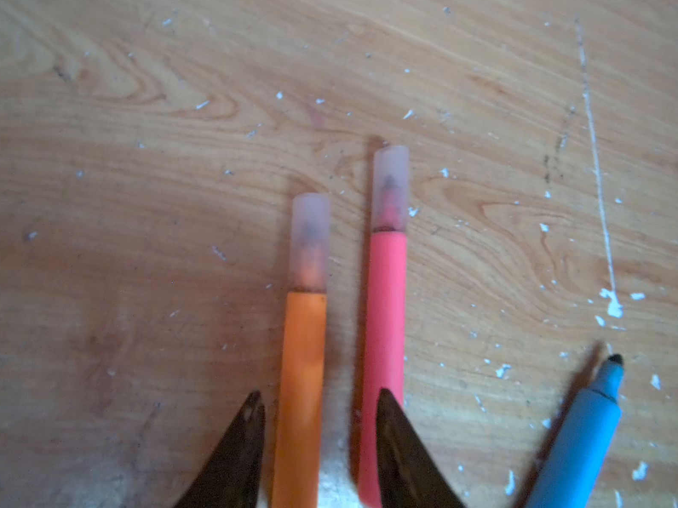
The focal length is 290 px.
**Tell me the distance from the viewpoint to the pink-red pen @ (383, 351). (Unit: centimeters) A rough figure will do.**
11 centimeters

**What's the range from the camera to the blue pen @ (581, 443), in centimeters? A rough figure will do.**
13 centimeters

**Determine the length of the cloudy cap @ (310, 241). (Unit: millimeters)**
37 millimeters

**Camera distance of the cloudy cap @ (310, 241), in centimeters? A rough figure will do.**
12 centimeters

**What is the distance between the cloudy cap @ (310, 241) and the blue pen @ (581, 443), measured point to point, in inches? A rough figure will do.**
6 inches

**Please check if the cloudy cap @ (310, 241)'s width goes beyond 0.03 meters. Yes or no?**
no

